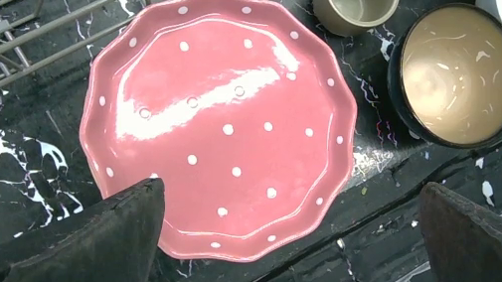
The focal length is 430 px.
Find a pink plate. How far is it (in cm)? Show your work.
Position in the image: (221, 107)
Edge pixels: (119, 36), (323, 217)
Size in the image = sqrt((323 - 119)^2 + (217 - 36)^2) = 273 px
Actual size: about 19.2 cm
Distance from the camera = focal length * actual size / size in the image = 430 * 19.2 / 273 = 30.2 cm
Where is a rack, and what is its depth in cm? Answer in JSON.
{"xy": [7, 35], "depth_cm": 32.4}
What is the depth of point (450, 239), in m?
0.121
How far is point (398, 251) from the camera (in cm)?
41.1
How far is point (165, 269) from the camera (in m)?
0.353
